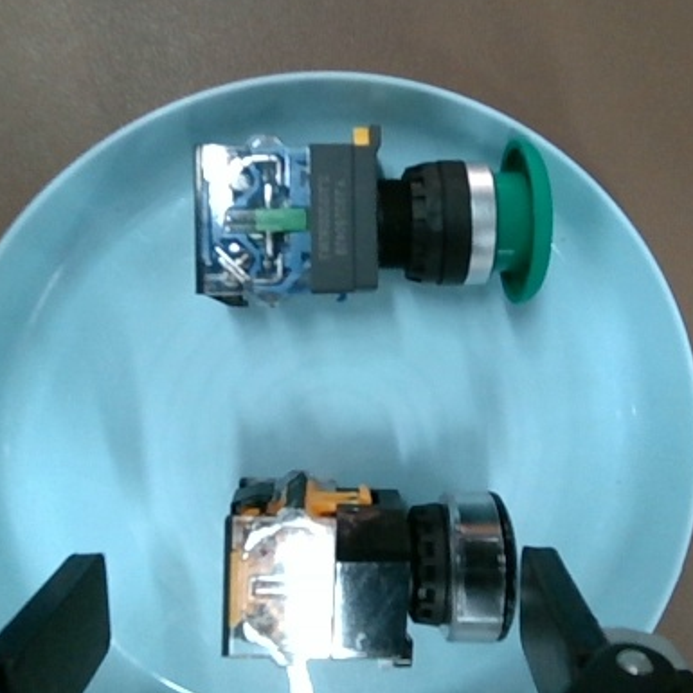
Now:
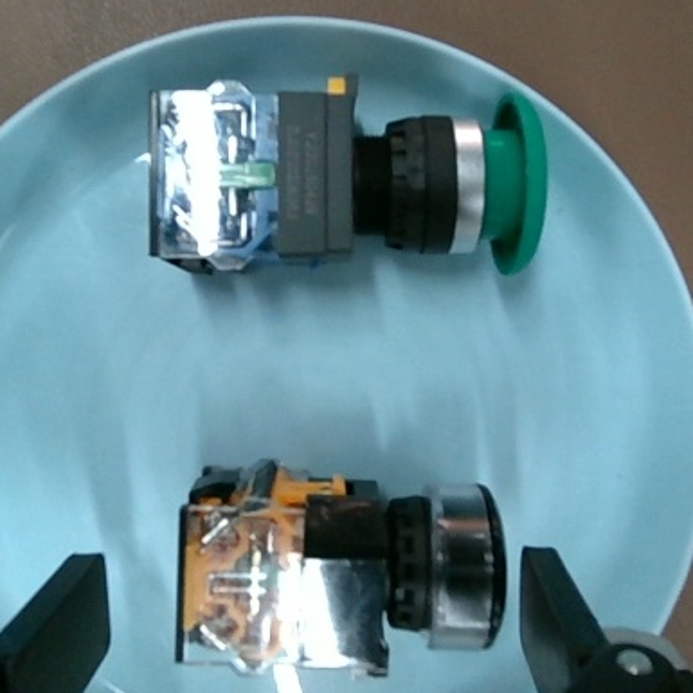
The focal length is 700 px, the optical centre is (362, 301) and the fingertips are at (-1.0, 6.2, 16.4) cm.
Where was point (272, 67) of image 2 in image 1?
[300, 114]
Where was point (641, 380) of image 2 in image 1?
[638, 394]
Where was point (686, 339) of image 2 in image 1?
[678, 357]
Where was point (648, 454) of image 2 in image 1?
[645, 461]
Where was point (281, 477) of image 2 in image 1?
[311, 488]
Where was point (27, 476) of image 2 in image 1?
[82, 488]
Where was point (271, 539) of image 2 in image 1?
[306, 545]
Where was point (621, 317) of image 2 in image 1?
[620, 338]
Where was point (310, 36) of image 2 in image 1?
[334, 88]
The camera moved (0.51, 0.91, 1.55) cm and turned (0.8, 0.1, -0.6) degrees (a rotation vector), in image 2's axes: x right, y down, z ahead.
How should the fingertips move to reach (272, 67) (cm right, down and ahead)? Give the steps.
Match in image 1: (300, 114)
Lens distortion: small
With the camera's turn undone = (300, 114) rotated by (-0.8, -0.1, 0.6) degrees = (301, 124)
Disparity in y = 124 - 67 = 57 px
Pixels from centre = 124 - 301 = -177 px
Depth = (focal length * move down - pixels from centre * move ahead) / disparity = (700 * 0.91 - (-177) * 1.55) / 57 = (637 - (-274.35)) / 57 = 911.35 / 57 = 16.0 cm
Right of the camera = (x - centre x) * depth / focal length = (272 - 362) * 16.0 / 700 = -2.1 cm
Down from the camera = (y - centre y) * depth / focal length = (67 - 301) * 16.0 / 700 = -5.3 cm
From the fingertips = (right, down, depth) - fingertips = (-2.1, -5.3, 16.0) - (-1.0, 6.2, 16.4) = (-1.1, -11.5, -0.4) cm
Would the fingertips close on that exact spot? no
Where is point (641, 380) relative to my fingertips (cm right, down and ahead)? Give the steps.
Match in image 1: (638, 394)
Lens distortion: small
With the camera's turn undone = (638, 394) rotated by (-0.8, -0.1, 0.6) degrees = (636, 407)
Disparity in y = 407 - 380 = 27 px
Pixels from centre = 407 - 301 = 106 px
Depth = (focal length * move down - pixels from centre * move ahead) / disparity = (700 * 0.91 - 106 * 1.55) / 27 = (637 - 164.3) / 27 = 472.7 / 27 = 17.5 cm
Right of the camera = (x - centre x) * depth / focal length = (641 - 362) * 17.5 / 700 = 7.0 cm
Down from the camera = (y - centre y) * depth / focal length = (380 - 301) * 17.5 / 700 = 2.0 cm
From the fingertips = (right, down, depth) - fingertips = (7.0, 2.0, 17.5) - (-1.0, 6.2, 16.4) = (8.0, -4.2, 1.1) cm
Would the fingertips close on that exact spot? no
